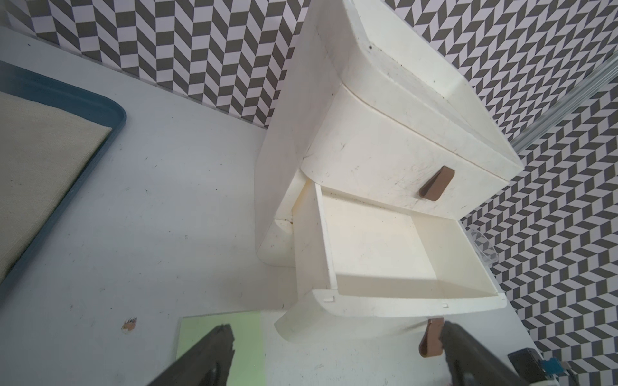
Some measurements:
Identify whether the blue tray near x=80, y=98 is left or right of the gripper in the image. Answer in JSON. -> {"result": "left"}
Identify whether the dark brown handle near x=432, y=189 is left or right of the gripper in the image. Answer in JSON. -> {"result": "right"}
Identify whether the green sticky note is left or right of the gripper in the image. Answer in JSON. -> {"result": "left"}
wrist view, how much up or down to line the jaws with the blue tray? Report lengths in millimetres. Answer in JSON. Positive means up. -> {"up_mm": 76}
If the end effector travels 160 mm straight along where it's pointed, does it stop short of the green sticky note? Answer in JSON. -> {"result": false}
